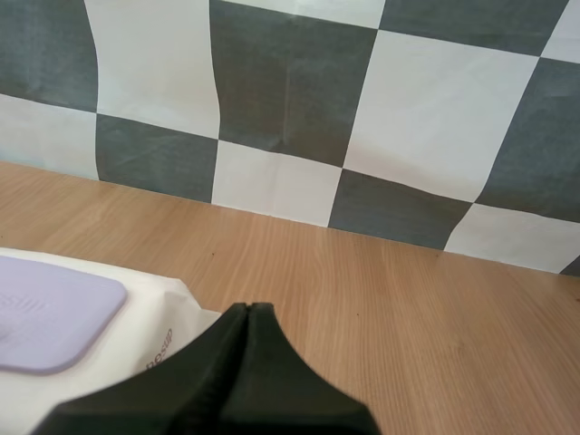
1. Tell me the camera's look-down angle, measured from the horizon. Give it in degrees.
30
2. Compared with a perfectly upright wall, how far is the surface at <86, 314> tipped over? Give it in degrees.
89
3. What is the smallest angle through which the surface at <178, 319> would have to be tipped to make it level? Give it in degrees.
59
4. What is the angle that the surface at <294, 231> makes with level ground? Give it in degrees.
0
